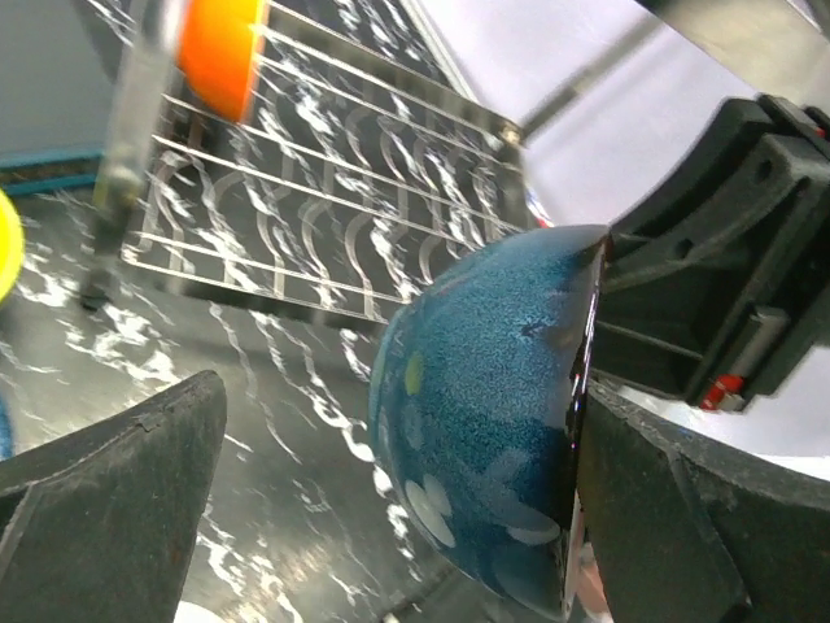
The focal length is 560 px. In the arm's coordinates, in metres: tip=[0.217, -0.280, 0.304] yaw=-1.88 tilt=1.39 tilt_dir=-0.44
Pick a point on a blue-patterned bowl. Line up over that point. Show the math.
Blue-patterned bowl: at (480, 369)
Where the gripper would land: (148, 510)
Gap right in the image ≈ 0.013 m
Gap up in the image ≈ 0.000 m
Image right, in the arm's axes = (cos(yaw), sin(yaw)) = (cos(-1.88), sin(-1.88)) = (-0.304, -0.953)
Image up, in the arm's axes = (-sin(yaw), cos(yaw)) = (0.953, -0.304)
Move = gap right * image right + gap up * image up = 0.013 * (-0.304, -0.953) + 0.000 * (0.953, -0.304) = (-0.004, -0.012) m
New position = tip + move = (0.217, -0.280) + (-0.004, -0.012) = (0.213, -0.292) m
Distance to move = sqrt((-0.004)^2 + (-0.012)^2) = 0.013 m
Lined up already (within 0.02 m)? 0.013 < 0.02, so yes
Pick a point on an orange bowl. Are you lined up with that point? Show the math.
Orange bowl: at (213, 64)
Where the gripper would land: (148, 510)
Gap right in the image ≈ -0.035 m, ignoring height (the point only appears right of the landing spot because of the viewpoint)
Gap up in the image ≈ 0.282 m
Image right, in the arm's axes = (cos(yaw), sin(yaw)) = (cos(-1.88), sin(-1.88)) = (-0.304, -0.953)
Image up, in the arm's axes = (-sin(yaw), cos(yaw)) = (0.953, -0.304)
Move = gap right * image right + gap up * image up = -0.035 * (-0.304, -0.953) + 0.282 * (0.953, -0.304) = (0.279, -0.052) m
New position = tip + move = (0.217, -0.280) + (0.279, -0.052) = (0.496, -0.332) m
Distance to move = sqrt(0.279^2 + (-0.052)^2) = 0.284 m
Lined up (within 0.02 m)? 0.284 >= 0.02, so no
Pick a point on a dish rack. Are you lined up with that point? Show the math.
Dish rack: at (297, 214)
Where the gripper would land: (148, 510)
Gap right in the image ≈ 0.078 m
Gap up in the image ≈ 0.263 m
Image right, in the arm's axes = (cos(yaw), sin(yaw)) = (cos(-1.88), sin(-1.88)) = (-0.304, -0.953)
Image up, in the arm's axes = (-sin(yaw), cos(yaw)) = (0.953, -0.304)
Move = gap right * image right + gap up * image up = 0.078 * (-0.304, -0.953) + 0.263 * (0.953, -0.304) = (0.227, -0.154) m
New position = tip + move = (0.217, -0.280) + (0.227, -0.154) = (0.444, -0.434) m
Distance to move = sqrt(0.227^2 + (-0.154)^2) = 0.274 m
Lined up (within 0.02 m)? 0.274 >= 0.02, so no
